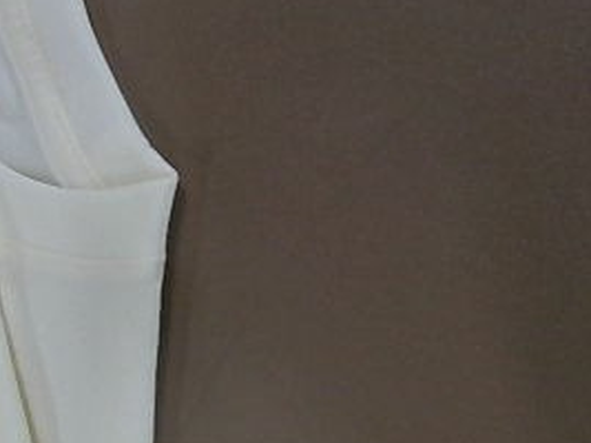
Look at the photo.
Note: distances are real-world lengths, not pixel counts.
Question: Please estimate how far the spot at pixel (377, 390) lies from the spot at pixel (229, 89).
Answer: The straight-line distance between the spot at pixel (377, 390) and the spot at pixel (229, 89) is 0.091 metres.

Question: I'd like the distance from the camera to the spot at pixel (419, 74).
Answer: Measured from the camera, the spot at pixel (419, 74) is 0.264 metres away.

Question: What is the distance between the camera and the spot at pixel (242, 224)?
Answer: The distance between the lens and the spot at pixel (242, 224) is 0.282 metres.

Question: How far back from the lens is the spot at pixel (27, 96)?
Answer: From the look of it, the spot at pixel (27, 96) is 0.303 metres from the camera.

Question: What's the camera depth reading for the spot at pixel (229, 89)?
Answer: In this image, the depth of the spot at pixel (229, 89) is roughly 0.283 metres.

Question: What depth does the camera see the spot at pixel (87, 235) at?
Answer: The photo places the spot at pixel (87, 235) at a depth of 0.296 metres.

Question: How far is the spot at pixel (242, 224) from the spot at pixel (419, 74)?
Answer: The spot at pixel (419, 74) lies at a distance from the spot at pixel (242, 224) of about 0.064 metres.

